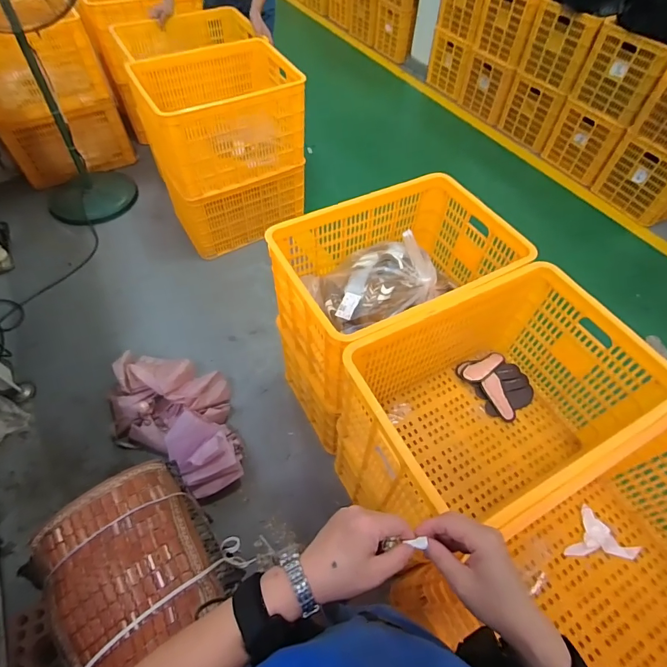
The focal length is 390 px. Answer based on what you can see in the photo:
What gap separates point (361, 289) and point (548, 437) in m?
0.671

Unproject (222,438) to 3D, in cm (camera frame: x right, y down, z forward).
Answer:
(-37.7, 35.7, 132.9)

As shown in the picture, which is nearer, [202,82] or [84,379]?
[84,379]

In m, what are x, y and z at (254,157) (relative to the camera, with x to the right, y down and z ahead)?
(-0.347, -0.773, 1.724)

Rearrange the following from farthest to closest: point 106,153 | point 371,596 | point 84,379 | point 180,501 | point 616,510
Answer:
point 106,153
point 84,379
point 371,596
point 616,510
point 180,501

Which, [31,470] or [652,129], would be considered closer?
[31,470]

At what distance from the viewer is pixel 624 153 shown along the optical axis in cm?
222.7

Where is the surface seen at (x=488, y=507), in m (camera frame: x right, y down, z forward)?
(0.395, 0.442, 0.994)

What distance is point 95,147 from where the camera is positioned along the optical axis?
2.221m

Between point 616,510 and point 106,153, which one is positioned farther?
point 106,153

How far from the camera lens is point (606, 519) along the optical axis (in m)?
1.004

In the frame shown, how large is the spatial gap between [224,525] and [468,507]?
0.777 meters

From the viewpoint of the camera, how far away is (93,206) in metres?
2.097

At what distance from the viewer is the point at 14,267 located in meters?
1.952

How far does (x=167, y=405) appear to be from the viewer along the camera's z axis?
1.457 meters

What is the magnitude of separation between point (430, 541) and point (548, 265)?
79.8cm

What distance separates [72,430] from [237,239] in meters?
1.097

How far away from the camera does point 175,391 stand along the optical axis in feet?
4.613

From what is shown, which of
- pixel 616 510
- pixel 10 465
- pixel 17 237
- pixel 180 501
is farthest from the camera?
pixel 17 237

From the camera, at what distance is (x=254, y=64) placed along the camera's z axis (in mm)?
1790

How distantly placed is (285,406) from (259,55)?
1.580m

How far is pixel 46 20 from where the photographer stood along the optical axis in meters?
1.594

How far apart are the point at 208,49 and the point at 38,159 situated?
1.205m
